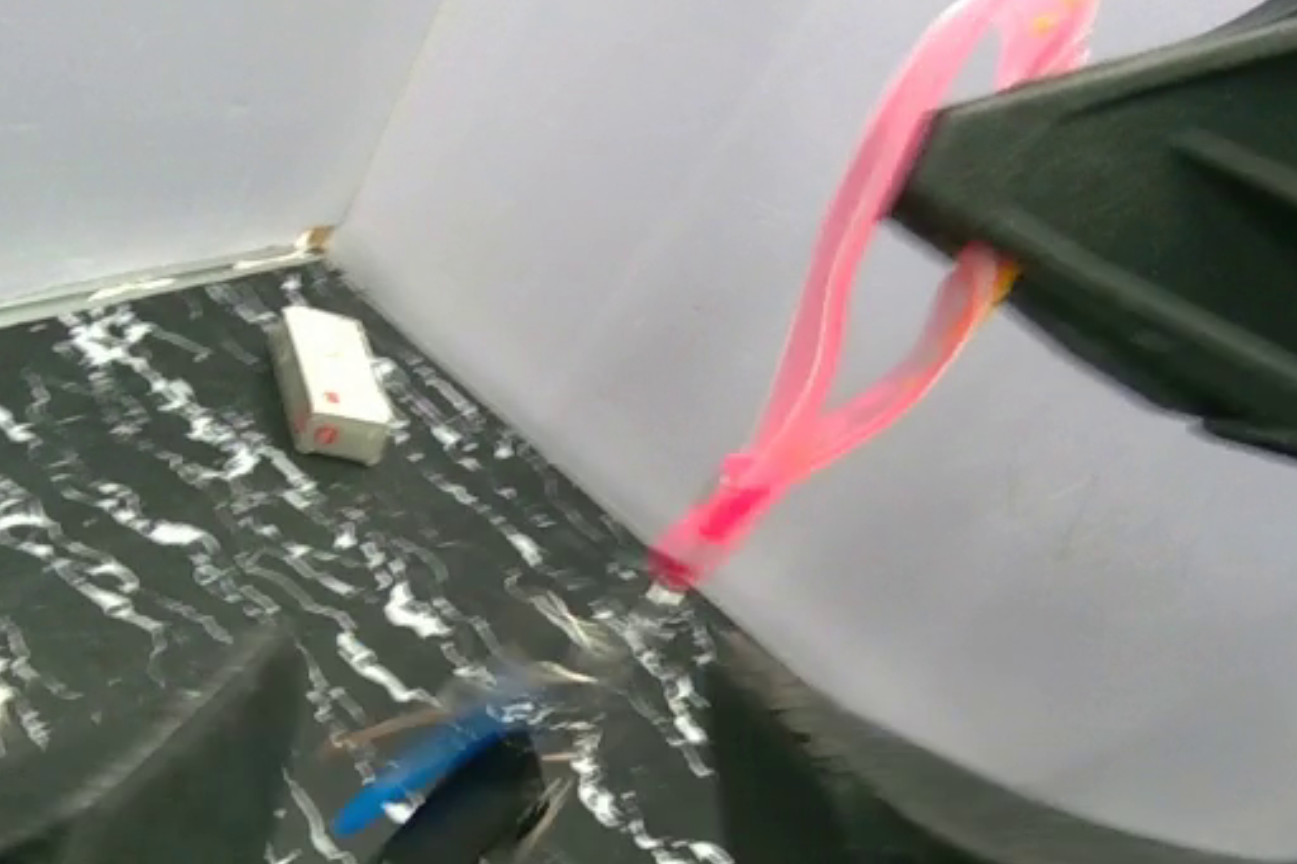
Q1. Give me the depth of the pink strap at pixel 1037,3. Measure in centimetres.
A1. Around 13.3 centimeters

Q2. Judging by the image, how wide do you think the small white box at pixel 333,396 is (centimetres)?
A2. Around 6.4 centimeters

Q3. Tell me the distance from the viewpoint to the small white box at pixel 333,396. Measure in centimetres.
A3. Around 63.4 centimeters

